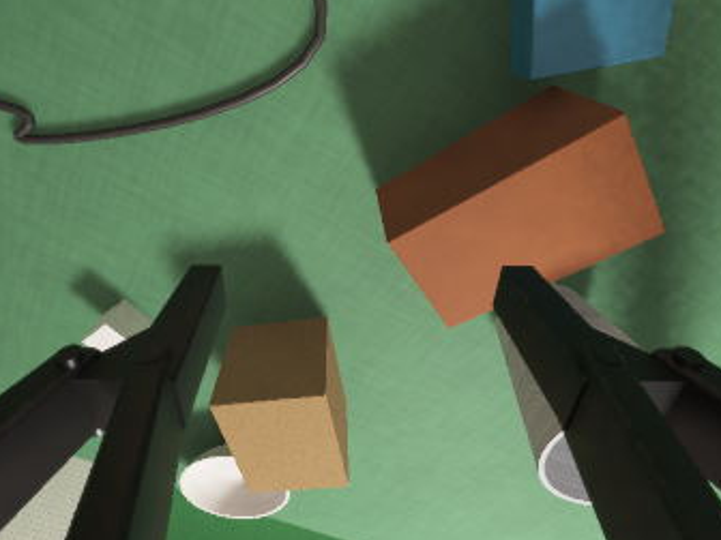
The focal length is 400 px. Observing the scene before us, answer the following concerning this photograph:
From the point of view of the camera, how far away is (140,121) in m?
0.216

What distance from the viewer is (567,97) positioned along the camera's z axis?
0.668 ft

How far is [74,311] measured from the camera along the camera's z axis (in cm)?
29.6

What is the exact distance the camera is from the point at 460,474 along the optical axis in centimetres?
44.1

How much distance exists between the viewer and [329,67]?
0.207m

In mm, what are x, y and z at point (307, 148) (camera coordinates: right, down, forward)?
(-34, -76, 233)

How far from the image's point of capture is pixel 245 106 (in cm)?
21.6

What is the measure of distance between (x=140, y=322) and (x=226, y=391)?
94 millimetres

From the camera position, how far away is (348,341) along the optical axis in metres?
0.328

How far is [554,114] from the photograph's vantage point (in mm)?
199

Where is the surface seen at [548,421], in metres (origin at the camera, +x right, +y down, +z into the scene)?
(0.095, 0.076, 0.233)
